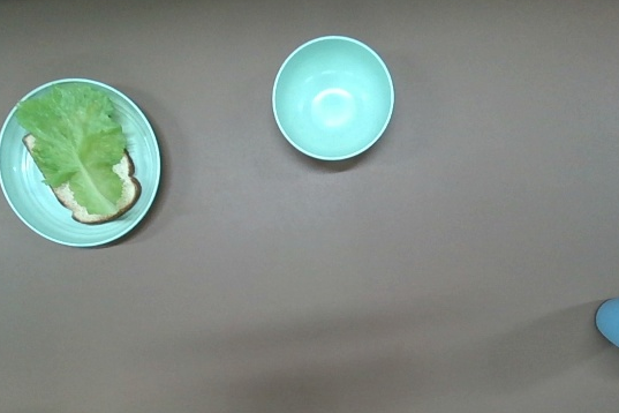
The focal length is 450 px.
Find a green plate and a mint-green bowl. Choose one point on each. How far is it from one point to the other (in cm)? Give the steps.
Green plate: at (30, 196), depth: about 54.6 cm
Mint-green bowl: at (332, 90), depth: about 53.0 cm
Offset across the image: about 39.1 cm
Depth offset = 54.6 - 53.0 = 1.6 cm
Total distance = sqrt(offset across the image^2 + depth offset^2) = sqrt(39.1^2 + 1.6^2) = 39.1 cm
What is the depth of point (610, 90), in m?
0.533
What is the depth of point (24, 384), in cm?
58.5
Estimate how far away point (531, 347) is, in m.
0.565
